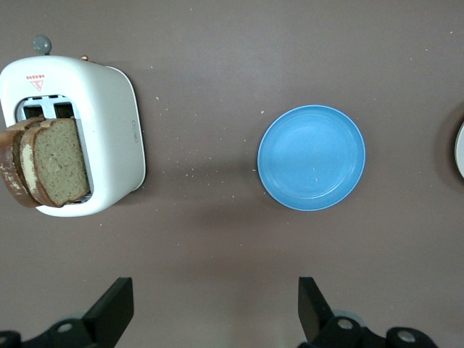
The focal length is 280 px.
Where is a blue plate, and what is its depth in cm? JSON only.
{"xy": [312, 154], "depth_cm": 53.4}
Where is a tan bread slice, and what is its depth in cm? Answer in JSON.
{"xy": [52, 159], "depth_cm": 34.0}
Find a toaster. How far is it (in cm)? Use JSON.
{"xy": [52, 86], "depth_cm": 36.2}
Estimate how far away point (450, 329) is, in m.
0.631
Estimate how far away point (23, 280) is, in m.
0.622
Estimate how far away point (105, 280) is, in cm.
61.8
